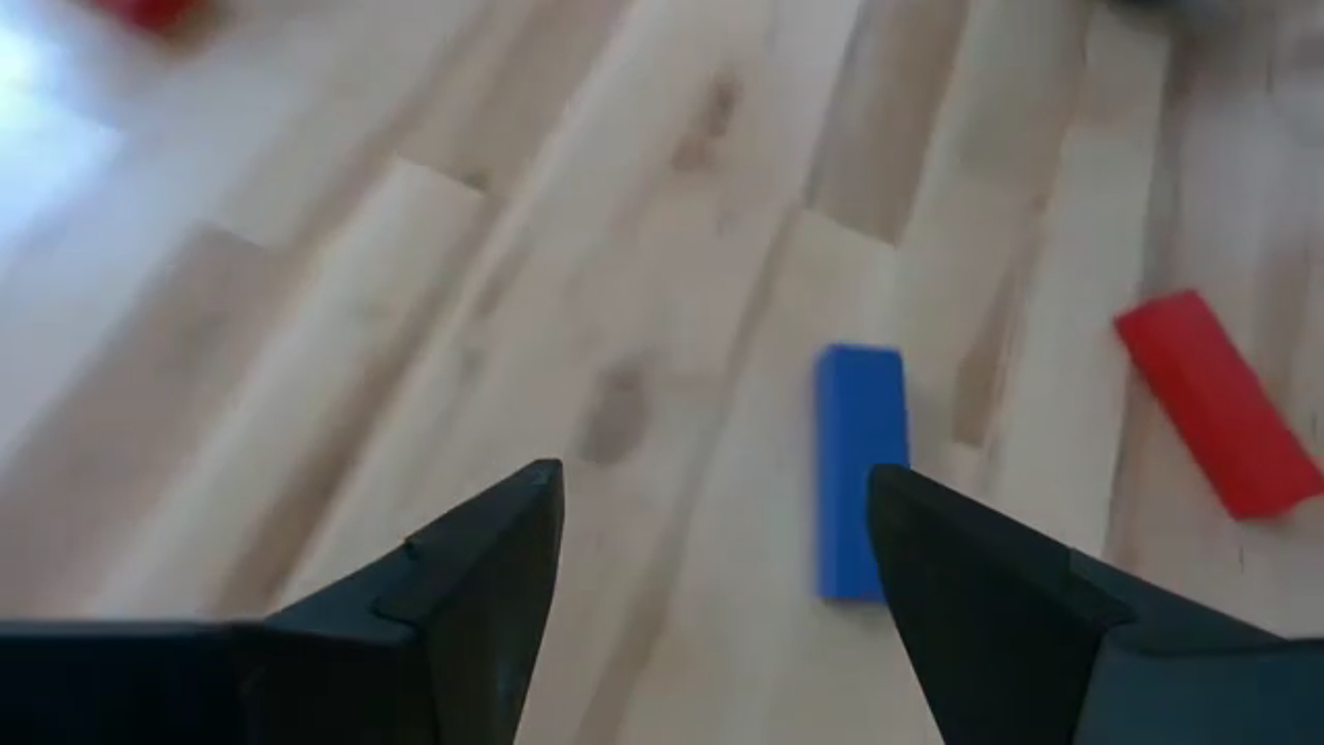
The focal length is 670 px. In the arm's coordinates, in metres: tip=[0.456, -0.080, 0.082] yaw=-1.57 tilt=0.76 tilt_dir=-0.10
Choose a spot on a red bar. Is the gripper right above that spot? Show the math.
Red bar: pixel (1256, 464)
Where the gripper would land: (672, 572)
Error right in the picture: about 0.188 m
Error up in the picture: about 0.034 m
Picture right, in the arm's axes = (cos(yaw), sin(yaw)) = (cos(-1.57), sin(-1.57)) = (0.001, -1.000)
Picture up, in the arm's axes = (-sin(yaw), cos(yaw)) = (1.000, 0.001)
Move = error right * picture right + error up * picture up = 0.188 * (0.001, -1.000) + 0.034 * (1.000, 0.001) = (0.034, -0.188) m
Target = tip + move = (0.456, -0.080) + (0.034, -0.188) = (0.490, -0.268) m
Distance to move = sqrt(0.034^2 + (-0.188)^2) = 0.191 m
Lined up (within 0.02 m)? 0.191 >= 0.02, so no
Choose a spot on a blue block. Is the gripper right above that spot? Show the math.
Blue block: pixel (857, 375)
Where the gripper would land: (672, 572)
Error right in the picture: about 0.057 m
Error up in the picture: about 0.058 m
Picture right, in the arm's axes = (cos(yaw), sin(yaw)) = (cos(-1.57), sin(-1.57)) = (0.001, -1.000)
Picture up, in the arm's axes = (-sin(yaw), cos(yaw)) = (1.000, 0.001)
Move = error right * picture right + error up * picture up = 0.057 * (0.001, -1.000) + 0.058 * (1.000, 0.001) = (0.058, -0.057) m
Target = tip + move = (0.456, -0.080) + (0.058, -0.057) = (0.514, -0.137) m
Distance to move = sqrt(0.058^2 + (-0.057)^2) = 0.081 m
Lined up (within 0.02 m)? 0.081 >= 0.02, so no
